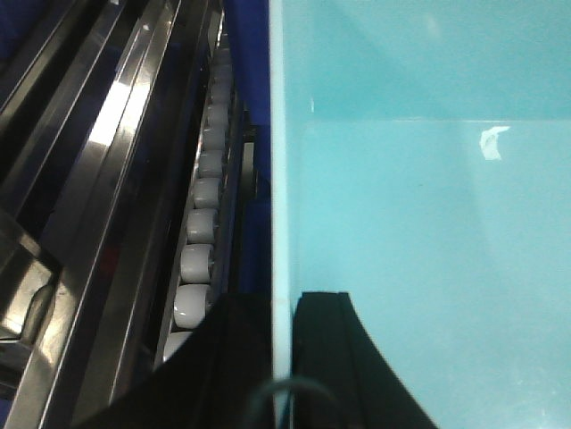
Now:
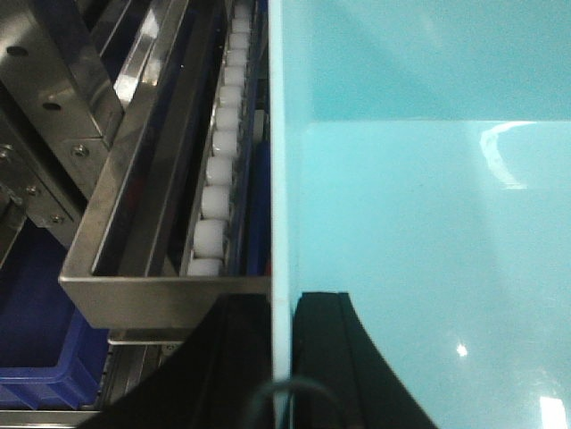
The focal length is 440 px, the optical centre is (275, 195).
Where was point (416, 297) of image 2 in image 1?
[411, 290]
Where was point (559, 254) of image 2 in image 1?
[554, 248]
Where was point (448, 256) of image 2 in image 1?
[443, 250]
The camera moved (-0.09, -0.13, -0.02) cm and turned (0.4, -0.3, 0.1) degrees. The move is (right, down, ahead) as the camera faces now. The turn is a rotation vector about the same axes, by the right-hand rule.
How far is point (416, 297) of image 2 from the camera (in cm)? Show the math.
In image 1: (411, 290)
Lens distortion: small
Corrected for the turn = (411, 290) rotated by (-0.4, 0.3, -0.1) degrees = (414, 293)
Disparity in y = 293 - 297 = -4 px, too small to triangulate
Depth by eye ≈ 19.3 cm
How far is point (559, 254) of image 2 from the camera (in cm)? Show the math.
In image 1: (554, 248)
Lens distortion: small
Corrected for the turn = (554, 248) rotated by (-0.4, 0.3, -0.1) degrees = (558, 251)
Disparity in y = 251 - 254 = -3 px, too small to triangulate
Depth by eye ≈ 20.0 cm
